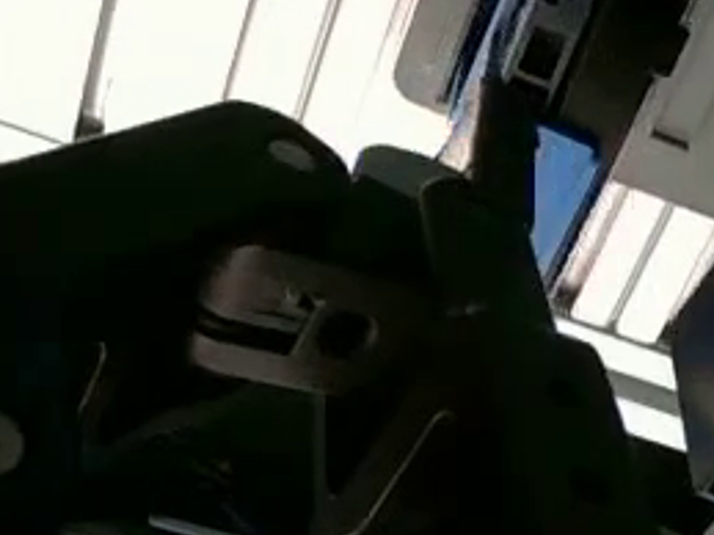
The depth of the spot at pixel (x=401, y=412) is 0.104 m.
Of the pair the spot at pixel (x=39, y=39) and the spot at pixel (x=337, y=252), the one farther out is the spot at pixel (x=39, y=39).
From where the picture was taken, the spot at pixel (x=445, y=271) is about 0.103 m away.
